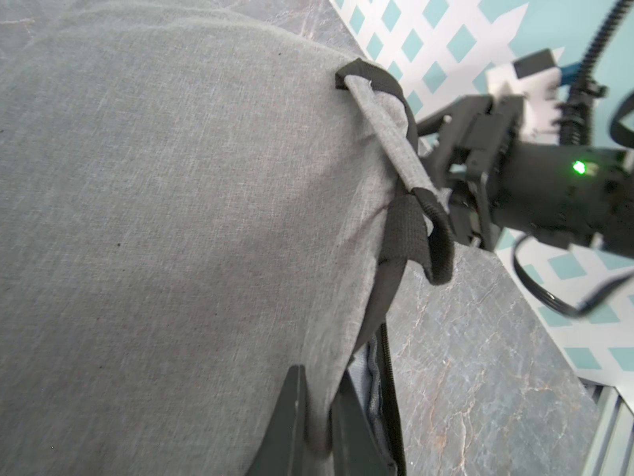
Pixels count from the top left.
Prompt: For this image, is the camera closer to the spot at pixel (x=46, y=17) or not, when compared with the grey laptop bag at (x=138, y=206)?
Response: nope

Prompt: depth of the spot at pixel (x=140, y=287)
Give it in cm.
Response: 15.1 centimetres.

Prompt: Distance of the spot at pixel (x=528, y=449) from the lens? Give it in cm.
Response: Estimated at 27.1 centimetres.

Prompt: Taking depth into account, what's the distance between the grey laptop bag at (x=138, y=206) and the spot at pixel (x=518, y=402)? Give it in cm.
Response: About 39.1 centimetres, straight-line.

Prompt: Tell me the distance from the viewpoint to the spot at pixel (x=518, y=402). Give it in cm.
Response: The depth is 28.7 centimetres.

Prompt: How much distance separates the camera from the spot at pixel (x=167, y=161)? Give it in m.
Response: Estimated at 0.177 metres.

